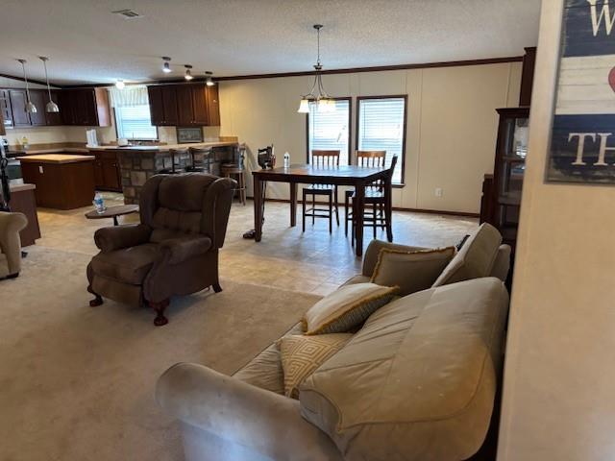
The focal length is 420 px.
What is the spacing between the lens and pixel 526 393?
85 cm

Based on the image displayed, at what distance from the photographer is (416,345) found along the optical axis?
99cm

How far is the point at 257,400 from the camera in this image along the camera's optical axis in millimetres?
1154

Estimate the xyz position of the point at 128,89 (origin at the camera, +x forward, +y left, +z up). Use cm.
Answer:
(880, 374, 294)

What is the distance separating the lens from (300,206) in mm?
7324

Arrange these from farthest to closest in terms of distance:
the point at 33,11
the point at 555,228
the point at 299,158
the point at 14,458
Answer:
1. the point at 299,158
2. the point at 33,11
3. the point at 14,458
4. the point at 555,228

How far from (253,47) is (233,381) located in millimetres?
5159

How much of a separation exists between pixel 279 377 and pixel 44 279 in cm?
330

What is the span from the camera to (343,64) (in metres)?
6.43

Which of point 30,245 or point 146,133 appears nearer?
point 30,245

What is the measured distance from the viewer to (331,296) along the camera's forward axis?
74.2 inches

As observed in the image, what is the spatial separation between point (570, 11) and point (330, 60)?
5.77 meters

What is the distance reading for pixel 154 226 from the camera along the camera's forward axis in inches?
140

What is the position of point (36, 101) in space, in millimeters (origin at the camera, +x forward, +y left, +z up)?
(8898, 5729, 2728)

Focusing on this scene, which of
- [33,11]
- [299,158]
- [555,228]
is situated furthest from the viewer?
[299,158]

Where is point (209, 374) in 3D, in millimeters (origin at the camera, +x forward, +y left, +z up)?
(1284, 300, -438)

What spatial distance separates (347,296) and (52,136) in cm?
1014

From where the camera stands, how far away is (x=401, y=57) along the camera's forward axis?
19.1 ft

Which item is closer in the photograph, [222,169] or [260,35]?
[260,35]

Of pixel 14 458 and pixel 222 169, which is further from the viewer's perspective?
pixel 222 169

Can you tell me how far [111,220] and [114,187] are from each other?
8.29 feet

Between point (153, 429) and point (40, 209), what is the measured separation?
6402mm

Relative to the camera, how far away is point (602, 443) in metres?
0.82
